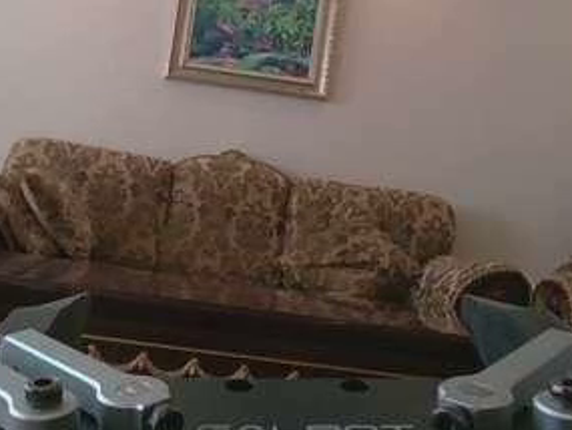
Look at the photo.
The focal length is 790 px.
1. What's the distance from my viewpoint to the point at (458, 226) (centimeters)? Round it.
395cm
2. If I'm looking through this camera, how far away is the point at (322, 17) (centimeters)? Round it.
389cm
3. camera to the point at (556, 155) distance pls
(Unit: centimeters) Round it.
401cm
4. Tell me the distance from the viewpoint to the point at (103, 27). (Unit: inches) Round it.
149in
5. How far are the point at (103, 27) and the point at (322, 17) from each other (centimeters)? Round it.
110cm
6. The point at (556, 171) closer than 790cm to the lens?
yes
